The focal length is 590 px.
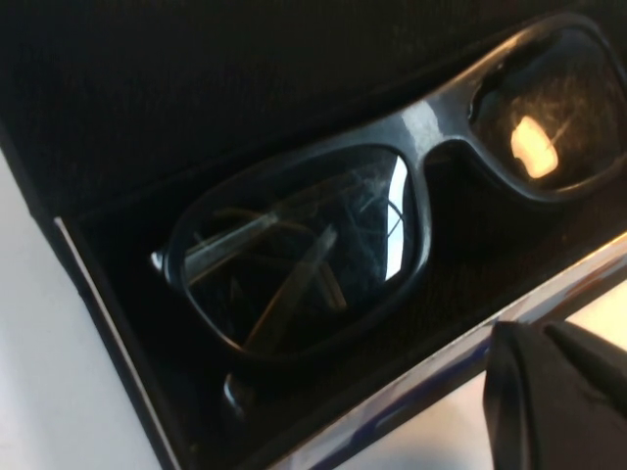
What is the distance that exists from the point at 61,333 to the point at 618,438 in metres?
0.110

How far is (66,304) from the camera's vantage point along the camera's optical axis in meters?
0.136

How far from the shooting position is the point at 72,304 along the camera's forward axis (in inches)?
5.35

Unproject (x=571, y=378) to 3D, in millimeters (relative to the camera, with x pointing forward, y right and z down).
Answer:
(89, 39, 19)

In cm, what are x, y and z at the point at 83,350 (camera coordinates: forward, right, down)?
(13.1, -5.0, 2.2)

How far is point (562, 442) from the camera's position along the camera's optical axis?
7.3 cm

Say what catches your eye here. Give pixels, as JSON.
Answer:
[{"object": "glasses", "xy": [392, 206]}]

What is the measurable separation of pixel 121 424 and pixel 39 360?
2.4 cm

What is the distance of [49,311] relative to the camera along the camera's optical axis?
13.5 centimetres

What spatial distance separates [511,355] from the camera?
0.323ft

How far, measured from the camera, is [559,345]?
10.1 centimetres

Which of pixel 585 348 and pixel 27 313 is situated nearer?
pixel 585 348

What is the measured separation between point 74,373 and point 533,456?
0.316 feet

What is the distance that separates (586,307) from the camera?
0.492 feet

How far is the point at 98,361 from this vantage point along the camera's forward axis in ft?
0.427
